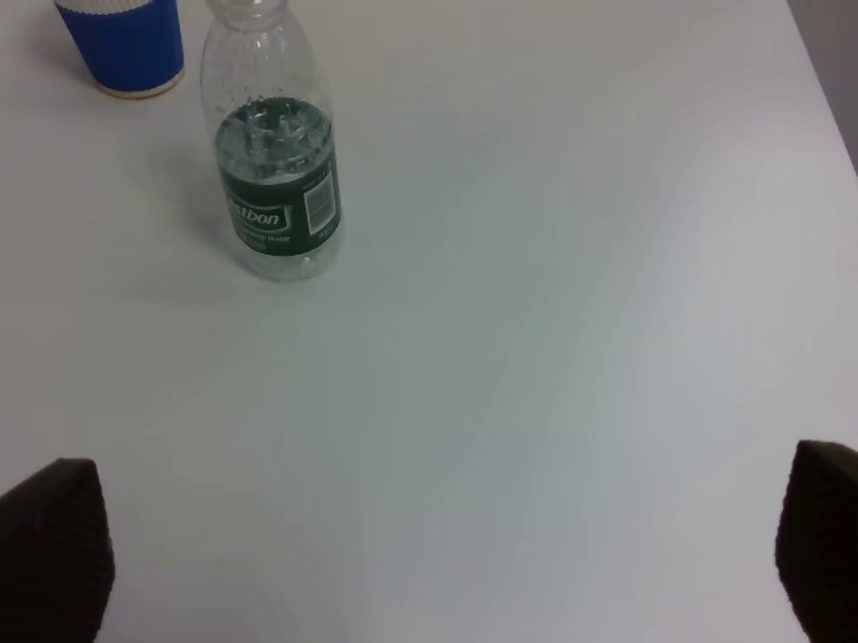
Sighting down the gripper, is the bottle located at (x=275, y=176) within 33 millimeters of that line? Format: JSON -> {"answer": false}
